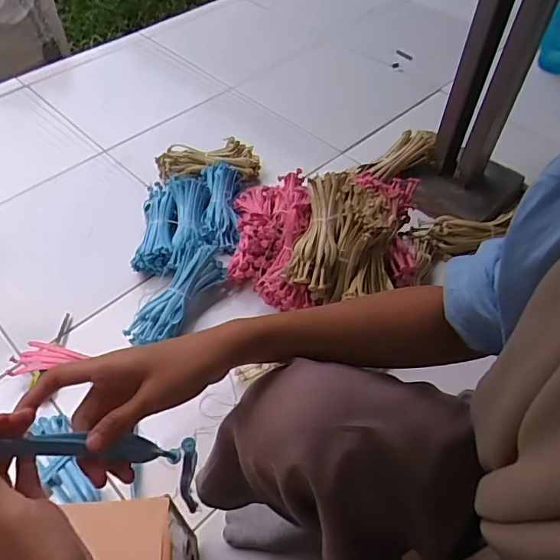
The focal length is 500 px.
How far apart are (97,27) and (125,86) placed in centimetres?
64.6

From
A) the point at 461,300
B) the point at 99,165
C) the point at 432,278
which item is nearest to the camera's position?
the point at 461,300

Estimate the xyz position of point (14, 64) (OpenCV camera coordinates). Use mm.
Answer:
(-806, -653, 1504)

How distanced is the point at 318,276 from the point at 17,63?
1314 millimetres

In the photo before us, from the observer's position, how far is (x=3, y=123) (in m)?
1.255

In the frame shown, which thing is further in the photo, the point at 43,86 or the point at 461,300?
the point at 43,86

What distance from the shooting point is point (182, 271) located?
839 mm

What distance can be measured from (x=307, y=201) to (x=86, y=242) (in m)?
0.709

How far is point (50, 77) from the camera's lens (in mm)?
1309

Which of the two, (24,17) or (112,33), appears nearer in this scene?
(24,17)

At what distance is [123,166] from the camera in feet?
3.721

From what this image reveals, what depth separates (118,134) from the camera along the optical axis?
4.887ft

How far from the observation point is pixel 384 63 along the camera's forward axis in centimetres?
152.7

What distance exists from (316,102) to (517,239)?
52.24 inches

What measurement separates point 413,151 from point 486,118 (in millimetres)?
140

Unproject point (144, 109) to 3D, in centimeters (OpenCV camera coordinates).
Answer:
(-39.8, -50.4, 146.2)

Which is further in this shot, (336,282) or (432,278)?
(432,278)

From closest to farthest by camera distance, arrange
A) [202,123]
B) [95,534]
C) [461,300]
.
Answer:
[461,300] < [95,534] < [202,123]

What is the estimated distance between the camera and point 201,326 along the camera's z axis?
87.6 centimetres

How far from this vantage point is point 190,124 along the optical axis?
126.3cm

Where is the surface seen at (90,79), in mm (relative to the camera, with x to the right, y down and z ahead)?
(-521, -551, 1366)

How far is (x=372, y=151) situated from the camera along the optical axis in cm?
117.1

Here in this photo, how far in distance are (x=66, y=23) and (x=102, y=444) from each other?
1951 mm
